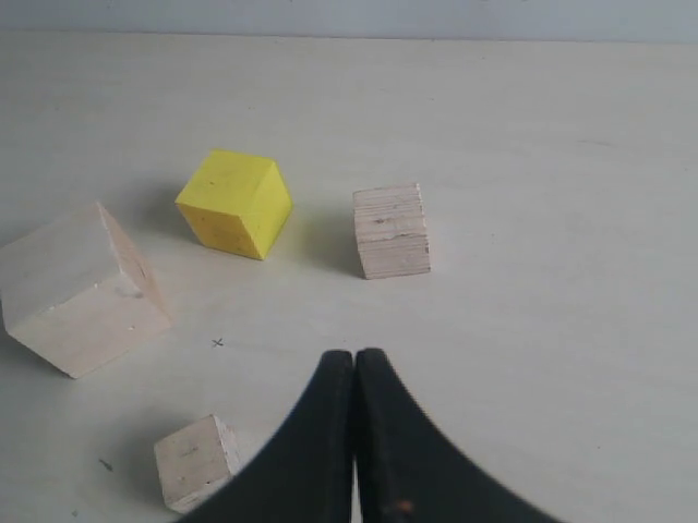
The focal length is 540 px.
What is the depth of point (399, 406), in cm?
9.0
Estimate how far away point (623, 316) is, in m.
0.361
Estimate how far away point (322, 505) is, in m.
0.064
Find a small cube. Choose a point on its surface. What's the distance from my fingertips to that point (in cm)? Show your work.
Where the fingertips would meet: at (354, 390), depth ~ 12.0 cm
Small cube: at (388, 213), depth ~ 38.6 cm
Forward = object depth - fingertip depth = 38.6 - 12.0 = 26.6 cm
Right of the fingertips ~ 2.8 cm
Down from the fingertips ~ -5.3 cm
Straight-line distance = sqrt(forward**2 + right**2 + down**2) = sqrt(26.6**2 + 2.8**2 + (-5.3)**2) = 27.3 cm
